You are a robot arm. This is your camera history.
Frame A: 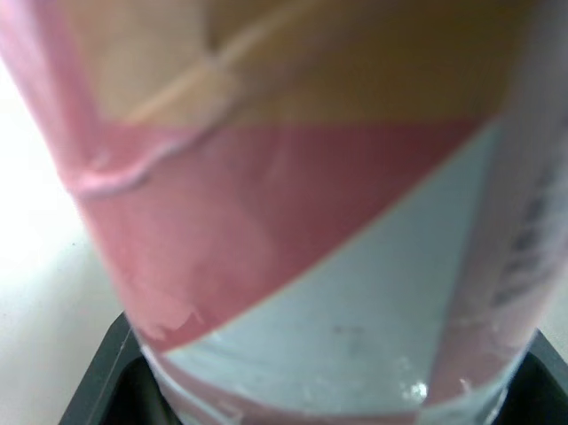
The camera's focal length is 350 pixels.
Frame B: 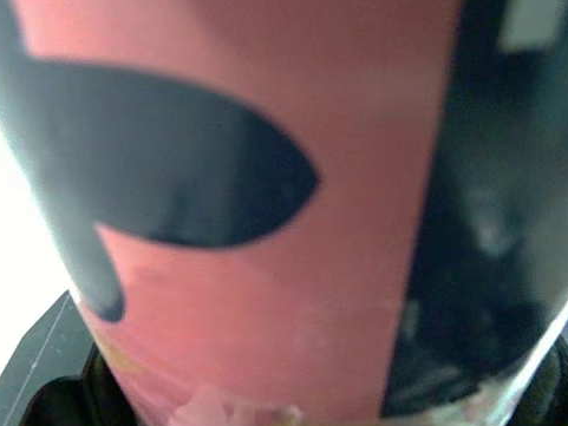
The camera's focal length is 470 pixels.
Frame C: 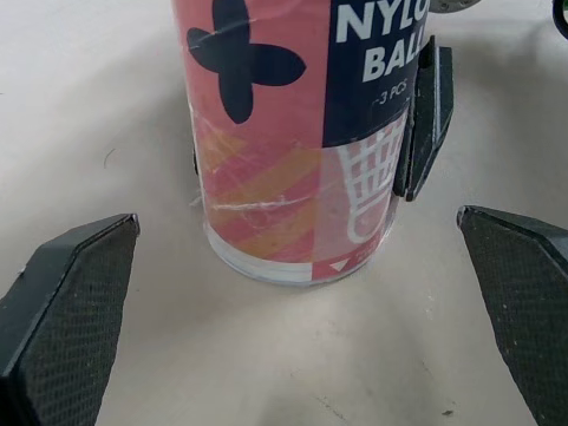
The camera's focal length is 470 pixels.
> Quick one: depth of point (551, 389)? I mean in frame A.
6 centimetres
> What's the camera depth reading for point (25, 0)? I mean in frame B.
3 centimetres
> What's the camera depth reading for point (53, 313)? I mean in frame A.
10 centimetres
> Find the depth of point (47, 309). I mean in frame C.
6 centimetres
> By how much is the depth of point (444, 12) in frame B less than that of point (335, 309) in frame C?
10 centimetres
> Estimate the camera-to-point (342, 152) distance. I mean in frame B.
4 centimetres
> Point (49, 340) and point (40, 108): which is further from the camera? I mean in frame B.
point (49, 340)
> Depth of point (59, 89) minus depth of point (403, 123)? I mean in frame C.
11 centimetres
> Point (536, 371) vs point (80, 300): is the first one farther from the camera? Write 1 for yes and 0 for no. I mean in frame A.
0
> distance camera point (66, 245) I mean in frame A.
11 centimetres
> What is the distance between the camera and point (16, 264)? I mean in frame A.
11 centimetres
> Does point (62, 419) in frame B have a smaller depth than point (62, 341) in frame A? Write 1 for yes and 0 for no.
1
